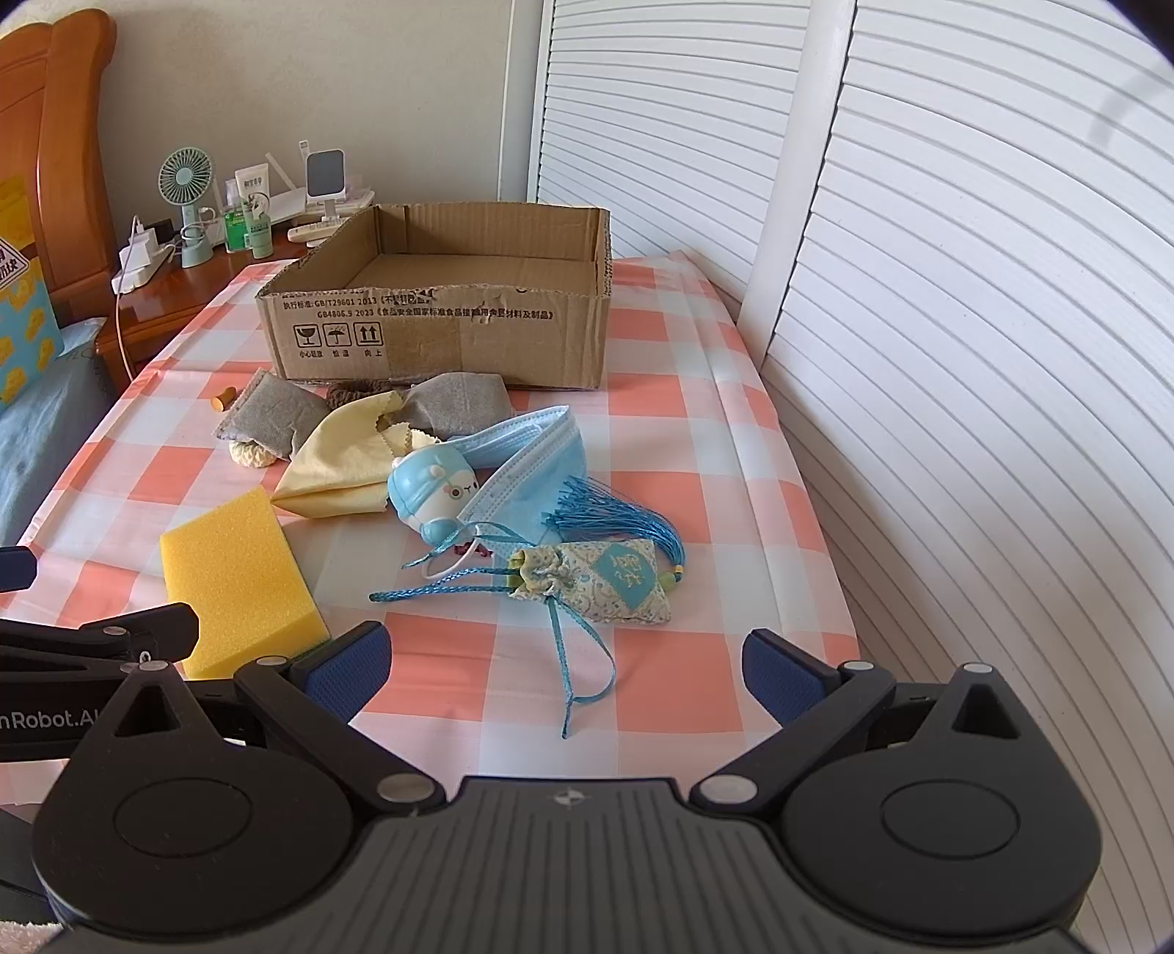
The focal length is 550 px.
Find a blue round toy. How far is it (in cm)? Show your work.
Location: (434, 496)
Endpoints: (402, 520), (462, 456)
Apparent span = √((462 - 402)² + (520 - 456)²) = 88 px
True span ≈ 4.4 cm
Distance = focal length · true span / apparent span = 550 · 4.4 / 88 = 27.5 cm
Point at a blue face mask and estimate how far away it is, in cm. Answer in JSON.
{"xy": [529, 459], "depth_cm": 27.5}
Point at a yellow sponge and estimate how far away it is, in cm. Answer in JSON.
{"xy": [239, 569], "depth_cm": 22.0}
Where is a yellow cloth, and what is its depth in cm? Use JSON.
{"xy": [345, 463], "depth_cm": 28.3}
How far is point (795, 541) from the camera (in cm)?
29.9
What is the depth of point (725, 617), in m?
0.261
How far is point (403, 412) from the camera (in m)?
0.337
